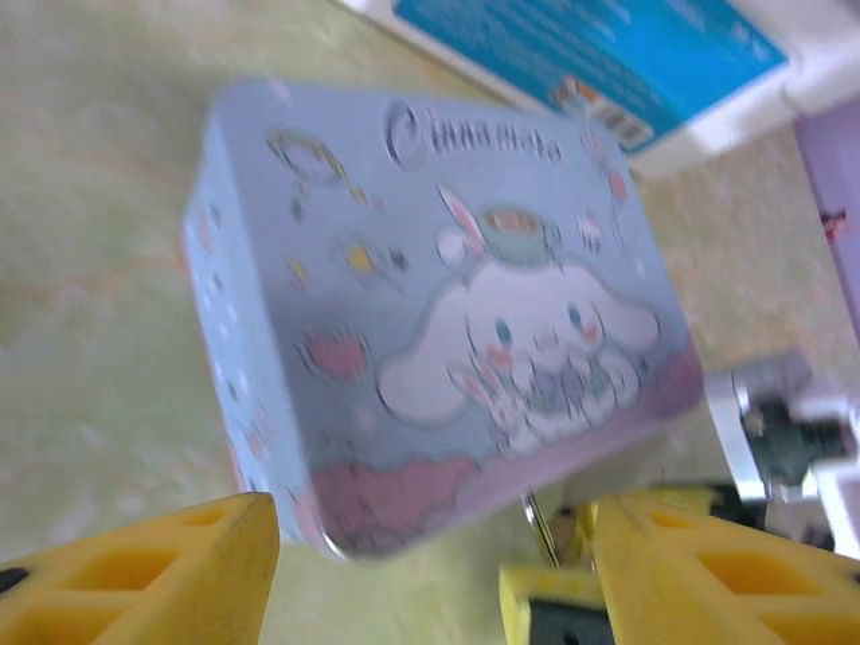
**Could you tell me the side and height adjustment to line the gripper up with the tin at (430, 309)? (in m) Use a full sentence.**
Aligning the claw with the tin in the gripper's own frame takes 0.002 m to the left and 0.001 m up.

